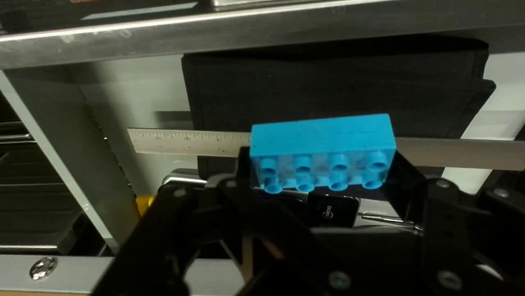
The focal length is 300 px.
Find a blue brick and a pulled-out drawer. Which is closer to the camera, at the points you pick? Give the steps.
Blue brick: at (322, 135), depth ≈ 14.3 cm
Pulled-out drawer: at (163, 39), depth ≈ 17.9 cm
Comparison: 14.3 < 17.9
Closer to the camera: blue brick
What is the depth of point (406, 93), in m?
0.207
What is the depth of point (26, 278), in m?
0.275
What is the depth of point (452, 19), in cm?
16.3
